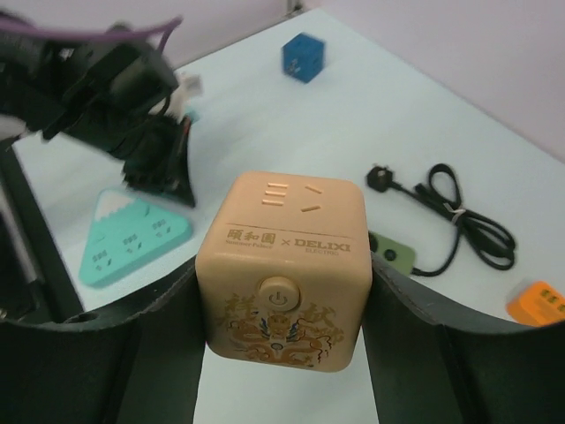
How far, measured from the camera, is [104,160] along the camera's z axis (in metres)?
0.571

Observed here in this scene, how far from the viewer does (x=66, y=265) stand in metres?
0.471

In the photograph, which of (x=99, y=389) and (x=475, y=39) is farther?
(x=475, y=39)

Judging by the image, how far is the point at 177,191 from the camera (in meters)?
0.445

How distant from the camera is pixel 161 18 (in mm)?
673

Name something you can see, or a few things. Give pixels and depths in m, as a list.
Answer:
- beige cube (283,264): 0.102 m

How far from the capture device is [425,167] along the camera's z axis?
546 mm

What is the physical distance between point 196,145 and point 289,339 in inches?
20.35

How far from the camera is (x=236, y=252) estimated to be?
0.104 meters

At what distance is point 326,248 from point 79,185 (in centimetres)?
56.5

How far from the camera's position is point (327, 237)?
111 mm

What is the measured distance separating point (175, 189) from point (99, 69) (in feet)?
0.555

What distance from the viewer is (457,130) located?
1.924 feet

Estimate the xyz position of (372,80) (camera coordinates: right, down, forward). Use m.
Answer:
(0.150, -0.250, 0.659)

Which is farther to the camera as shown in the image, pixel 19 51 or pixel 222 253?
pixel 19 51

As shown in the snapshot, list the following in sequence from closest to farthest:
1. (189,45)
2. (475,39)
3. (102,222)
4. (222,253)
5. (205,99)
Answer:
(222,253) < (102,222) < (475,39) < (205,99) < (189,45)

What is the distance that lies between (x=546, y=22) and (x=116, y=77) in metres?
0.540

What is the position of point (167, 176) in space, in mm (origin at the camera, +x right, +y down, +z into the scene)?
(-148, -43, 406)
